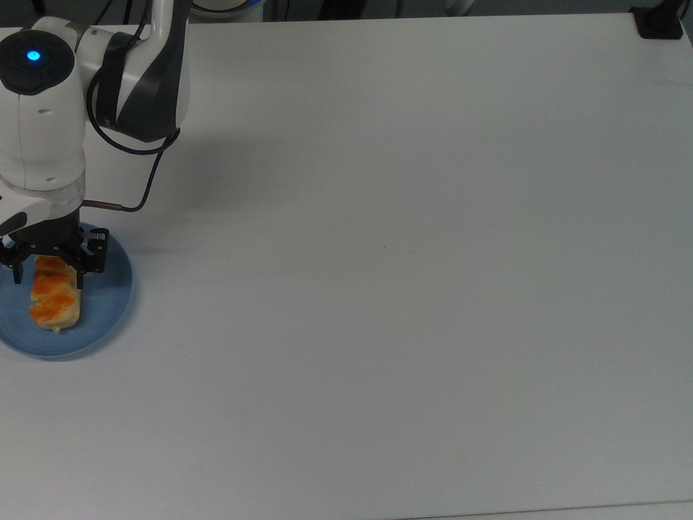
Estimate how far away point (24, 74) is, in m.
0.553
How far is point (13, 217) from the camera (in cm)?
63.9
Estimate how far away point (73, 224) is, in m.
0.724
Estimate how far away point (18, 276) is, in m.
0.812
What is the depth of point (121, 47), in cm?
64.5
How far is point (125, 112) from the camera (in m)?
0.652
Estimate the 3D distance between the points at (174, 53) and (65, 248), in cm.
27.2
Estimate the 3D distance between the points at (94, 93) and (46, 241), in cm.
17.9
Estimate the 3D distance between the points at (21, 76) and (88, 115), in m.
0.116
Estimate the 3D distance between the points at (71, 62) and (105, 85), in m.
0.068
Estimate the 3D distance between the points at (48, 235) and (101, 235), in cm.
7.7
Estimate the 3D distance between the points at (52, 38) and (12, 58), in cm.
4.2
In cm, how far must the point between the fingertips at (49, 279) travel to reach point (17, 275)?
4.3
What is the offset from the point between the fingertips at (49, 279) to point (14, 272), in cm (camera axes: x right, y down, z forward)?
-3.1, -1.0, -3.6
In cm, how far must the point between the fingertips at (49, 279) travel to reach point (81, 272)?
6.1
